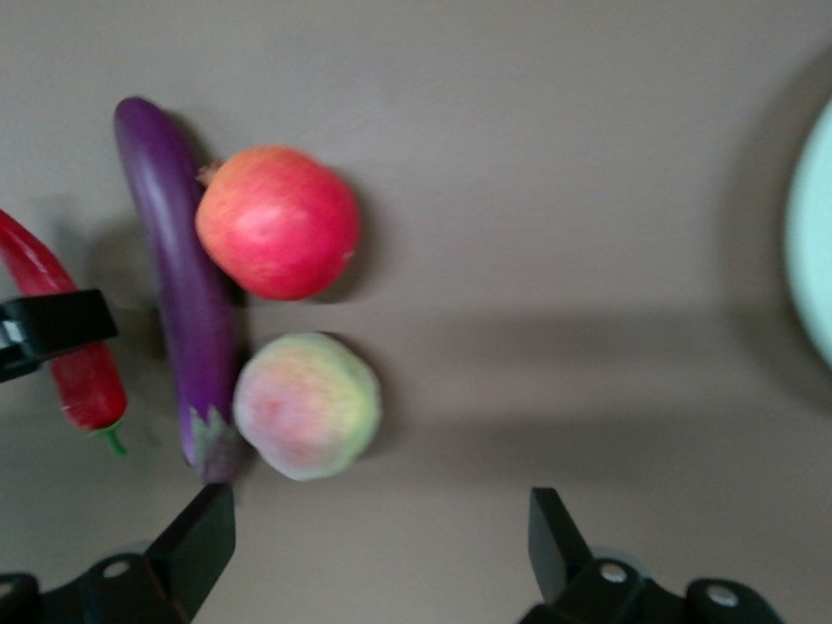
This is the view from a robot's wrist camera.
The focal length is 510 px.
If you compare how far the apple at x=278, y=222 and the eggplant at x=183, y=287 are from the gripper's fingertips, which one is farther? the eggplant
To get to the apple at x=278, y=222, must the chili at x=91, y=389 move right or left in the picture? right
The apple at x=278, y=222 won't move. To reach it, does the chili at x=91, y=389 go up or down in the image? up
